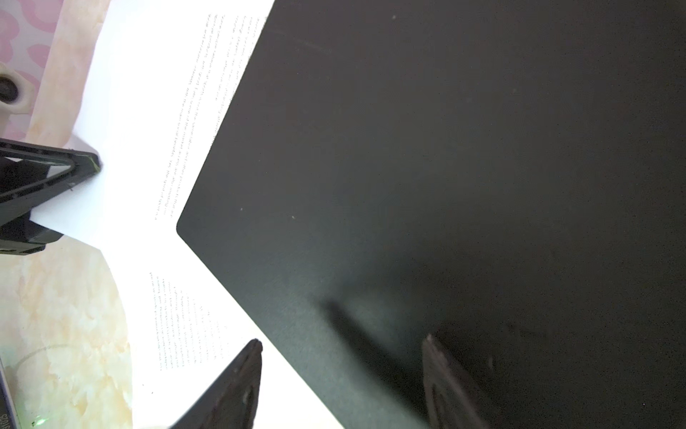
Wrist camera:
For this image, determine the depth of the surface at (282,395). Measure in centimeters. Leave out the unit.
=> 12.4
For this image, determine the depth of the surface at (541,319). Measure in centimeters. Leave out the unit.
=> 8.1
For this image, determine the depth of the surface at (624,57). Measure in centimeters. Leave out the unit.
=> 7.7
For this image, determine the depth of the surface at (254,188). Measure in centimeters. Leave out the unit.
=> 13.9
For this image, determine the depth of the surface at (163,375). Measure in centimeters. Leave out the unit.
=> 16.6
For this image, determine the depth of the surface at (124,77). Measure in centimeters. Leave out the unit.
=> 21.9
